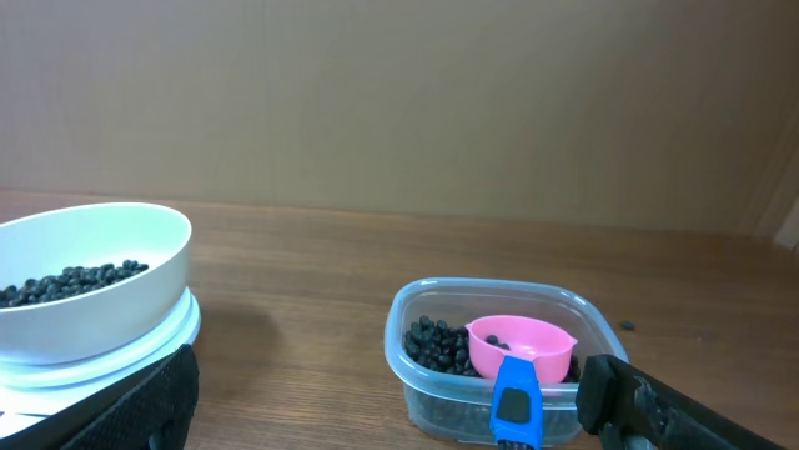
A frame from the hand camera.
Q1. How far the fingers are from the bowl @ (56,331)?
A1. 268 mm

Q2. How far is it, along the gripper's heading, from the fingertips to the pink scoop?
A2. 181 mm

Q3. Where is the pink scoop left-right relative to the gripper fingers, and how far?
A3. Right 114 mm

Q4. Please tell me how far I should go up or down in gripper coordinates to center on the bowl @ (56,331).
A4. Down 96 mm

